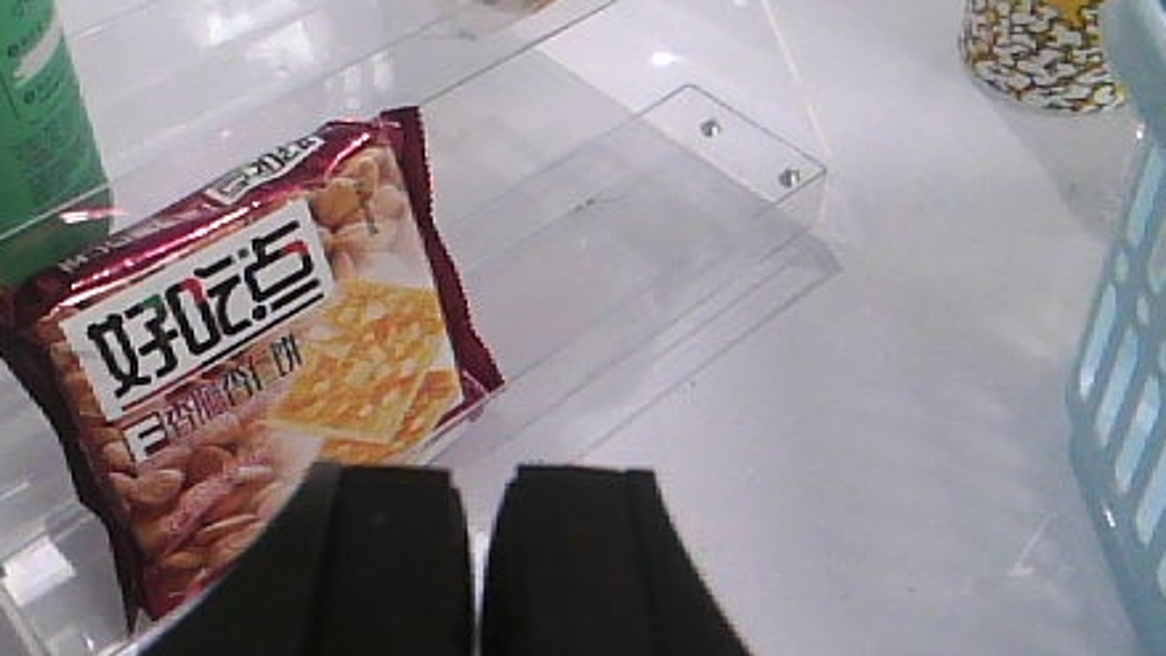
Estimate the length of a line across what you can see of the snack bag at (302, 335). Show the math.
Physical size ≈ 13.5 cm
Opposite edges: (69, 460), (446, 258)
Size in the image = √((446 − 69)² + (460 − 258)²) = 428 px
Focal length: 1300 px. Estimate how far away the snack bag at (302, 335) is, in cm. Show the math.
Distance from the camera = focal length × physical size ÷ size in the image = 1300 × 13.5 ÷ 428 = 41.0 cm
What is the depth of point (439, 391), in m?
0.447
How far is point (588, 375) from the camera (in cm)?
50.0
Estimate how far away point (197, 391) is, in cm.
38.4
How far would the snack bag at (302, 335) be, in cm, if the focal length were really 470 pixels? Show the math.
Distance from the camera = focal length × physical size ÷ size in the image = 470 × 13.5 ÷ 428 = 14.8 cm
